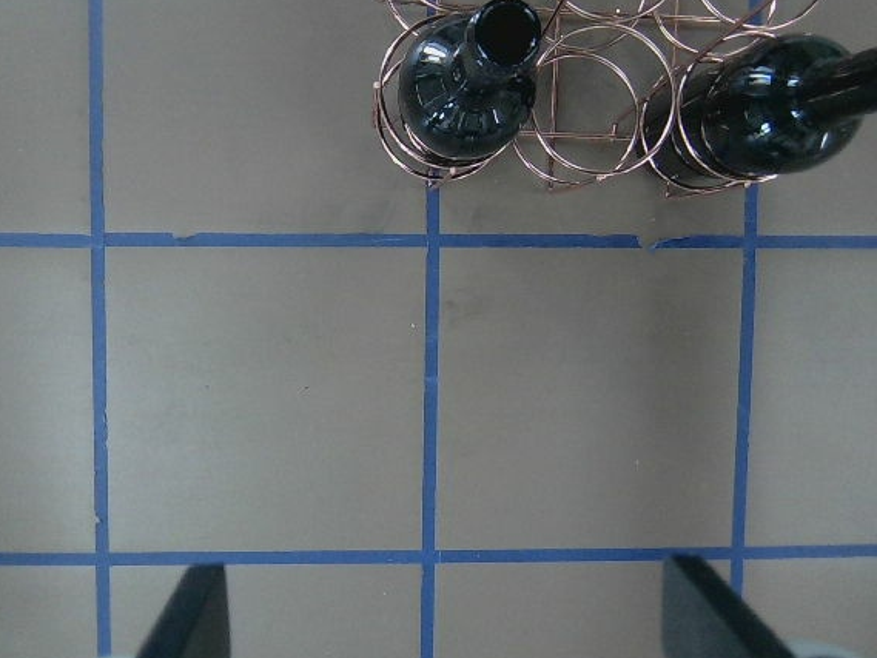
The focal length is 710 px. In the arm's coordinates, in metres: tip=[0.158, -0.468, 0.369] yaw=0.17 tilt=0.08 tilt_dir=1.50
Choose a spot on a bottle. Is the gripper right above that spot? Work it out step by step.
Bottle: at (478, 96)
Where the gripper would land: (395, 384)
Error right in the picture ≈ 0.036 m
Error up in the picture ≈ 0.157 m
Picture right, in the arm's axes = (cos(yaw), sin(yaw)) = (cos(0.17), sin(0.17)) = (0.986, 0.169)
Picture up, in the arm's axes = (-sin(yaw), cos(yaw)) = (-0.169, 0.986)
Move = error right × picture right + error up × picture up = 0.036 × (0.986, 0.169) + 0.157 × (-0.169, 0.986) = (0.009, 0.161) m
Goal = tip + move = (0.158, -0.468) + (0.009, 0.161) = (0.167, -0.307) m
Distance to move = √(0.009² + 0.161²) = 0.161 m
Lined up (within 0.02 m)? 0.161 ≥ 0.02, so no
